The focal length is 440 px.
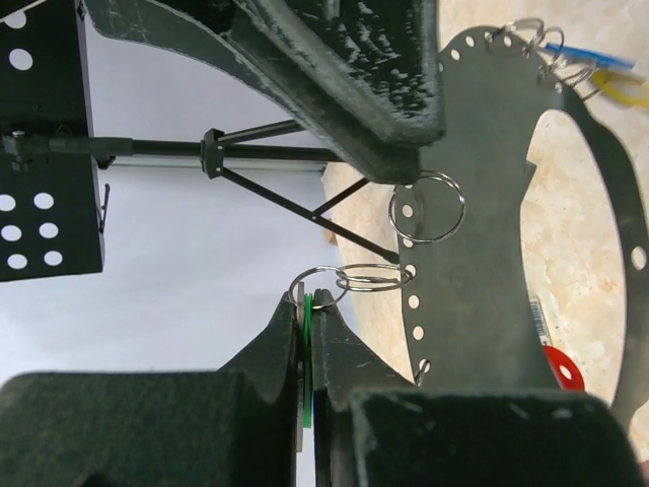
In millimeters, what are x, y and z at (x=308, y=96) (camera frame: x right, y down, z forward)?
(-4, -37, 110)

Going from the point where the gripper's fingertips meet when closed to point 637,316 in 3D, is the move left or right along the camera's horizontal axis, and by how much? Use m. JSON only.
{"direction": "right", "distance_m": 0.249}

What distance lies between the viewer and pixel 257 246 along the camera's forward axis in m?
0.916

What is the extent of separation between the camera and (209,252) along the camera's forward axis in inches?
34.48

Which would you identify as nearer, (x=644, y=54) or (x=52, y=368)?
(x=644, y=54)

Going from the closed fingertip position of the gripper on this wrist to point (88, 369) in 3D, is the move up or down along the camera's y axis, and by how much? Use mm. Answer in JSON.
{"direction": "down", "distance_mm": 188}

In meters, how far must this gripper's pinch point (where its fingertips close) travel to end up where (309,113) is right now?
0.066

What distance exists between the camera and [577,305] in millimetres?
397

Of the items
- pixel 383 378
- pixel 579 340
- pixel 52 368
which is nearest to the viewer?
pixel 383 378

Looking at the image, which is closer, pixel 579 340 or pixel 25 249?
pixel 579 340

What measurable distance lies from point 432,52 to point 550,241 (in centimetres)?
38.3

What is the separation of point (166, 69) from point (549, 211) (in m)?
0.655

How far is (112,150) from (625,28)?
524mm

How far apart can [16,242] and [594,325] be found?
667 mm

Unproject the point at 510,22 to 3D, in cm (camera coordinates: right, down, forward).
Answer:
(19.5, -23.2, 46.4)

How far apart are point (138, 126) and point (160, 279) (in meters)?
0.286

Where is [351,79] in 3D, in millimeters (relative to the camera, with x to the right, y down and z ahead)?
(5, -34, 91)

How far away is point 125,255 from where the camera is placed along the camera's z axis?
0.820 m

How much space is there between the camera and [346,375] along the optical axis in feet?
0.265

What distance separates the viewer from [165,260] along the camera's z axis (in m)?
0.839

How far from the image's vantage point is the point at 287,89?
11.1cm

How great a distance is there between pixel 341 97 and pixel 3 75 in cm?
54.7

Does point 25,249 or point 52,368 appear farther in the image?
point 52,368

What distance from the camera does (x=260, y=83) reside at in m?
0.120

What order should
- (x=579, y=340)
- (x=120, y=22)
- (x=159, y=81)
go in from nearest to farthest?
(x=120, y=22) < (x=579, y=340) < (x=159, y=81)

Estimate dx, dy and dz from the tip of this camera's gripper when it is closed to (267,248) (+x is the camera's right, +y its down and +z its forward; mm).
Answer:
(-116, -10, 772)

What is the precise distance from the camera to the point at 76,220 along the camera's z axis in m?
0.580
